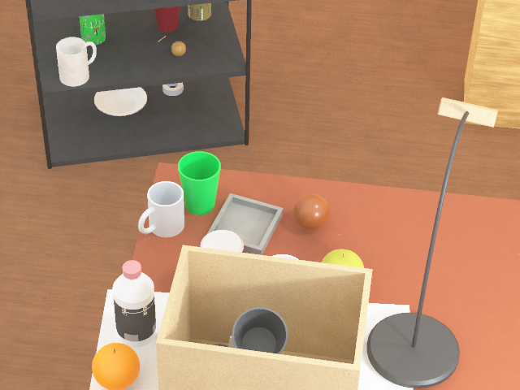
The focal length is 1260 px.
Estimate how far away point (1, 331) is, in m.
3.051
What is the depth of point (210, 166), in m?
2.331
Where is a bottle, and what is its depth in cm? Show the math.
Position in the image: (134, 306)
Edge pixels: (113, 304), (155, 302)
Apparent size = √((155 − 113)² + (304 − 302)²) = 42 px
Physical size ≈ 6.8 cm
Depth = focal length × physical size / apparent size = 1260 × 6.8 / 42 = 204.0 cm
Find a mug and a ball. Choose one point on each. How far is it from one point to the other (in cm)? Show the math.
Mug: pixel (164, 210), depth ≈ 225.3 cm
Ball: pixel (311, 211), depth ≈ 228.0 cm
Offset across the image ≈ 26.4 cm
Depth offset = 228.0 − 225.3 = 2.7 cm
Distance = √(offset across the image² + depth offset²) = √(26.4² + 2.7²) = 26.5 cm
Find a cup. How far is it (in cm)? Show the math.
Position in the image: (260, 331)
Edge pixels: (234, 325), (287, 332)
Apparent size = √((287 − 234)² + (332 − 325)²) = 53 px
Physical size ≈ 8.2 cm
Depth = focal length × physical size / apparent size = 1260 × 8.2 / 53 = 194.9 cm
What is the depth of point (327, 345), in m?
2.090
